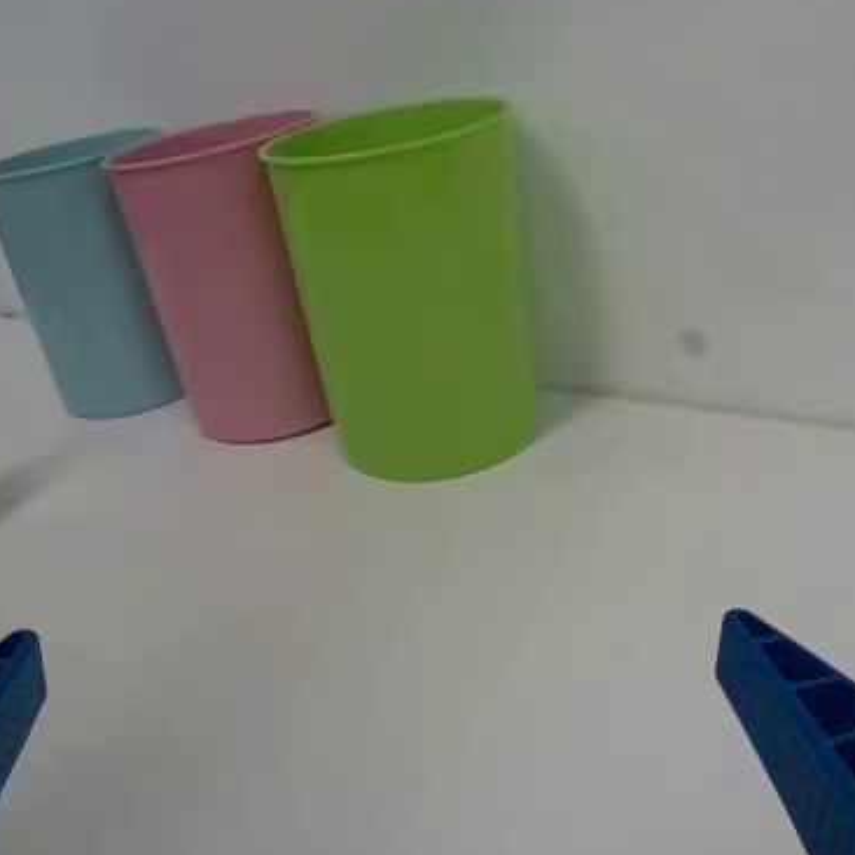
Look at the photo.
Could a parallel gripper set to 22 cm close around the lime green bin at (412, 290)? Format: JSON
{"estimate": true}
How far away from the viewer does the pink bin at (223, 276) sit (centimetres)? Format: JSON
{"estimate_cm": 62.3}
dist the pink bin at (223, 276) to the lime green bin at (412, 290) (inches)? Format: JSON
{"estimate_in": 6.1}
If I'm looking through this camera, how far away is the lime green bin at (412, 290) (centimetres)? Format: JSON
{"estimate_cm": 53.1}
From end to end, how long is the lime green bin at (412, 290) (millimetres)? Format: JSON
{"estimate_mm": 255}
